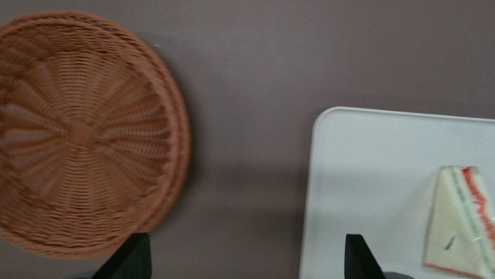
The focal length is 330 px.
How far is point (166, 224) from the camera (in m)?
0.448
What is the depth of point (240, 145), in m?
0.441
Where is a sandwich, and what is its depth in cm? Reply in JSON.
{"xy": [466, 224], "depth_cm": 41.2}
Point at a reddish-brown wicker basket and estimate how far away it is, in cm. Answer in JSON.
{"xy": [82, 133], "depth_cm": 42.4}
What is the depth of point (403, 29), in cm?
43.0
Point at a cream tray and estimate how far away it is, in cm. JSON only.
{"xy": [358, 179], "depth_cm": 44.3}
